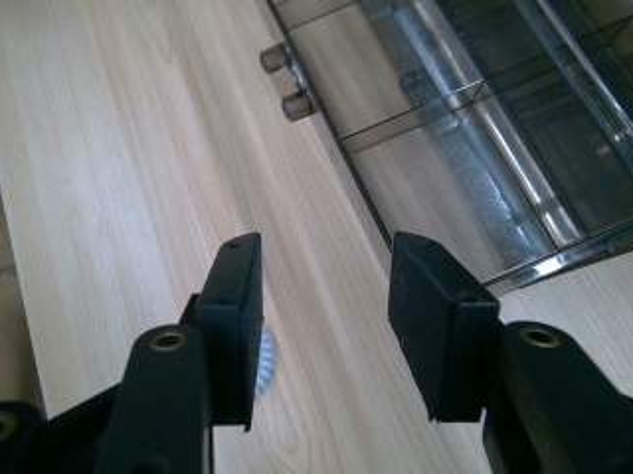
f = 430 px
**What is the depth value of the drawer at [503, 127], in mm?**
269 millimetres

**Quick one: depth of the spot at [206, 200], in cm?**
25.1 centimetres

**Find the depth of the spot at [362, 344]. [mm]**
232 millimetres

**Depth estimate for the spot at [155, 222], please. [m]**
0.247 metres

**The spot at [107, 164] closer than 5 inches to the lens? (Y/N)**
N

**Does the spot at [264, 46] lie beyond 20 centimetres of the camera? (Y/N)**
Y

